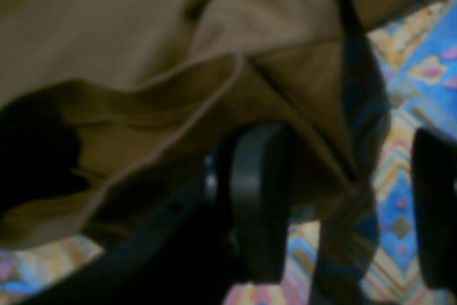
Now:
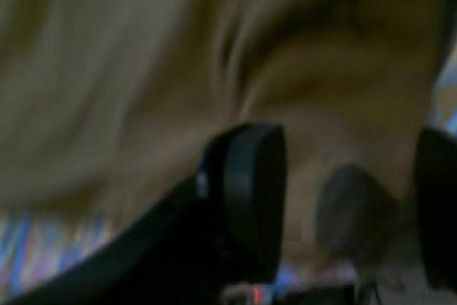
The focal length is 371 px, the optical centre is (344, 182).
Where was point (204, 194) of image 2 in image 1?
on the gripper
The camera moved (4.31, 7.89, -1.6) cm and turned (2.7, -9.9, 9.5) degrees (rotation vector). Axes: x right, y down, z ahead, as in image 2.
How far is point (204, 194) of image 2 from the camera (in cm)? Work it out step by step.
Match in image 1: it moves with the camera, so can't triangulate
Depth by eye ≈ 8.1 cm
